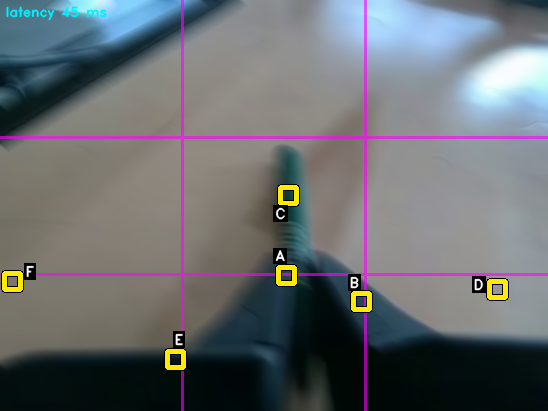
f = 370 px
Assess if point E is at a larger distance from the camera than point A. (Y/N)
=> N.
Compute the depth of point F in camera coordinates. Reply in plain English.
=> The estimated depth of point F from the camera is 0.075 m.
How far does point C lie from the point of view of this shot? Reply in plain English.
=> The camera sees point C at a depth of 0.098 m.
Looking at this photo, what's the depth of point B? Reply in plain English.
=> From the lens, point B is about 0.073 m away.
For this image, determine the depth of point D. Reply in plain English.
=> Point D sits 0.084 m from the camera.
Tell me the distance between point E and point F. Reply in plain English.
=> Point E and point F sit about 0.061 m from each other.
